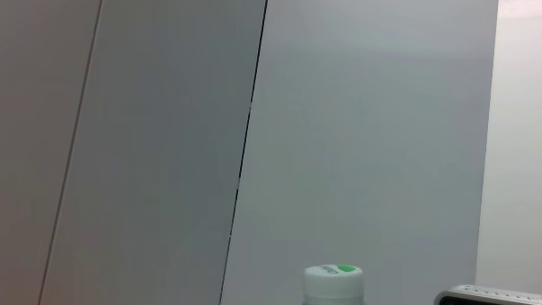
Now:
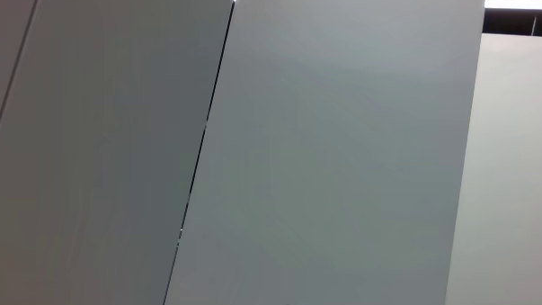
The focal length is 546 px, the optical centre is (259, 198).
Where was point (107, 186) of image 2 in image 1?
[165, 178]
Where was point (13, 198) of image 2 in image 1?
[91, 191]
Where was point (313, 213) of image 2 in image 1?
[349, 189]
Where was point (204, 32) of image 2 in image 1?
[240, 36]
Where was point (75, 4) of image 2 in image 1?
[125, 28]
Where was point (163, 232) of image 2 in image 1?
[217, 215]
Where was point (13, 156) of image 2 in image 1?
[88, 157]
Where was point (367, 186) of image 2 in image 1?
[397, 160]
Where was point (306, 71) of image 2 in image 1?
[335, 60]
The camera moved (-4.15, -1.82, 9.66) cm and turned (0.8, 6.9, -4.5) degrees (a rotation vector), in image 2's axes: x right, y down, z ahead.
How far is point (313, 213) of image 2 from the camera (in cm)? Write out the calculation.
Same point in image 1: (349, 189)
Lens distortion: small
Without the rotation = (349, 189) rotated by (-0.8, -6.9, 4.5) degrees = (283, 201)
Shift in x = 283 - 313 = -30 px
Pixels from centre = 283 - 259 = 24 px
Depth = (focal length * move right - pixels from centre * move ahead) / shift = (546 * (-4.15) - 24 * 9.66) / (-30) = (-2265.9 - 231.84) / (-30) = -2497.74 / (-30) = 83.3 cm
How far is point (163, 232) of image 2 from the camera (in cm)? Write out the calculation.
Same point in image 1: (217, 215)
Lens distortion: small
Without the rotation = (217, 215) rotated by (-0.8, -6.9, 4.5) degrees = (148, 217)
Shift in x = 148 - 163 = -15 px
Pixels from centre = 148 - 259 = -111 px
Depth = (focal length * move right - pixels from centre * move ahead) / shift = (546 * (-4.15) - (-111) * 9.66) / (-15) = (-2265.9 - (-1072.26)) / (-15) = -1193.64 / (-15) = 79.6 cm
